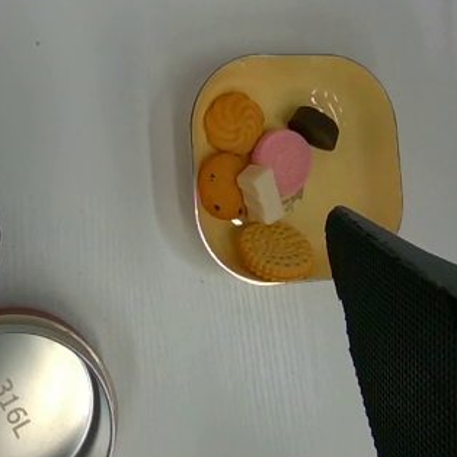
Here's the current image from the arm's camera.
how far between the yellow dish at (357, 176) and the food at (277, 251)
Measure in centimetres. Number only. 8.8
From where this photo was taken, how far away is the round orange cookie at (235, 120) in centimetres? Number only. 37.2
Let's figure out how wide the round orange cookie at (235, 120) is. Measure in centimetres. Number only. 3.8
